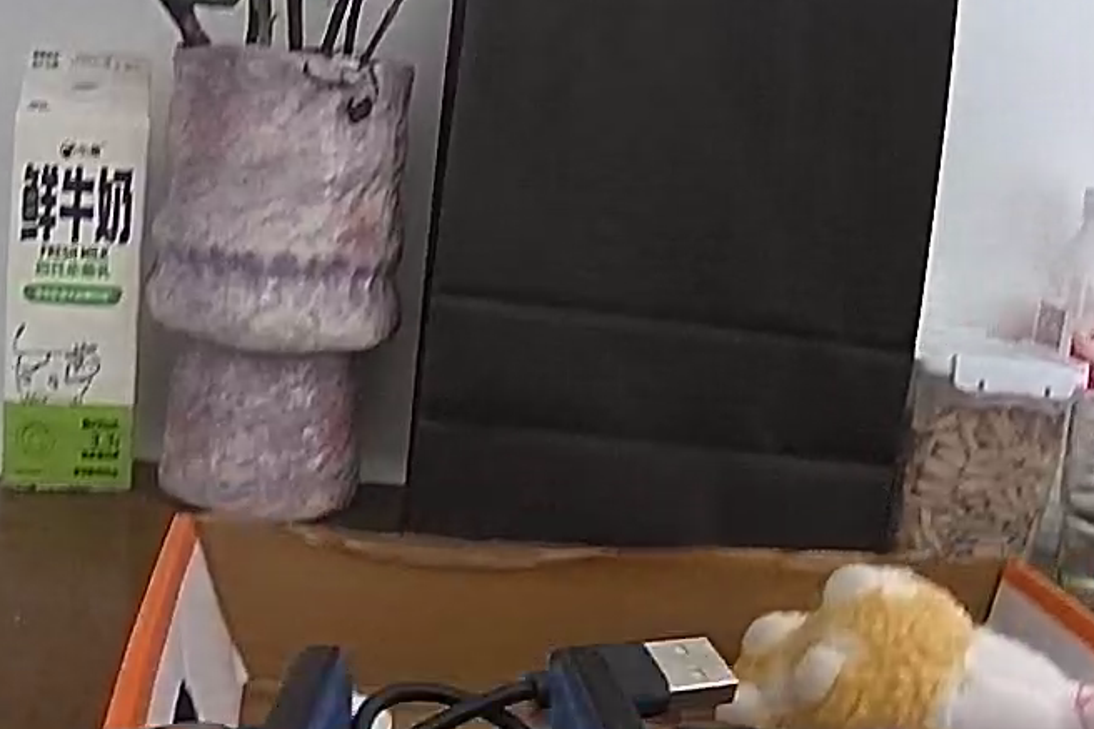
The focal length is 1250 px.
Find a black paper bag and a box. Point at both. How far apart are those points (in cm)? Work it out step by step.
Black paper bag: at (692, 140), depth ≈ 61.1 cm
Box: at (80, 140), depth ≈ 61.6 cm
Offset in the image plane ≈ 31.2 cm
Depth offset = 61.6 - 61.1 = 0.5 cm
Total distance = sqrt(offset in the image plane^2 + depth offset^2) = sqrt(31.2^2 + 0.5^2) = 31.2 cm
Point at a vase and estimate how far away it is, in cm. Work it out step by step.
Location: (276, 224)
Opposite edges: (145, 275), (393, 290)
Apparent size = sqrt((393 - 145)^2 + (290 - 275)^2) = 248 px
Physical size ≈ 12.8 cm
Depth = focal length * physical size / apparent size = 1250 * 12.8 / 248 = 64.5 cm
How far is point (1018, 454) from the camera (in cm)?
64.4
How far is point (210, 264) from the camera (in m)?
0.606
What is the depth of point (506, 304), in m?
0.621
